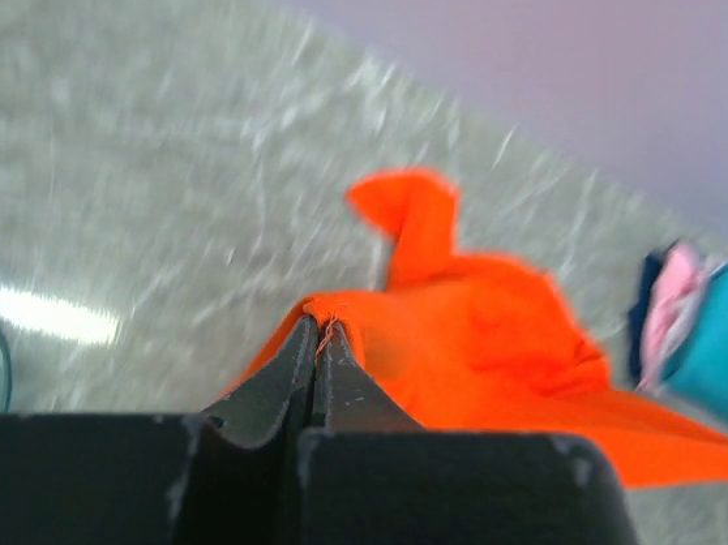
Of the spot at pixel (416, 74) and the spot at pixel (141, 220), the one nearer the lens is the spot at pixel (141, 220).
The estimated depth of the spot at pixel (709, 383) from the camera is 60.4 cm.
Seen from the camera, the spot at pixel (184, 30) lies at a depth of 46.6 cm.
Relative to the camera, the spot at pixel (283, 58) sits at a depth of 51.3 cm.
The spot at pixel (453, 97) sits 61.6 cm from the camera.
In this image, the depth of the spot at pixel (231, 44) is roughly 48.8 cm.
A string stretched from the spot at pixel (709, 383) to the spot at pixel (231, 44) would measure 64.5 cm.
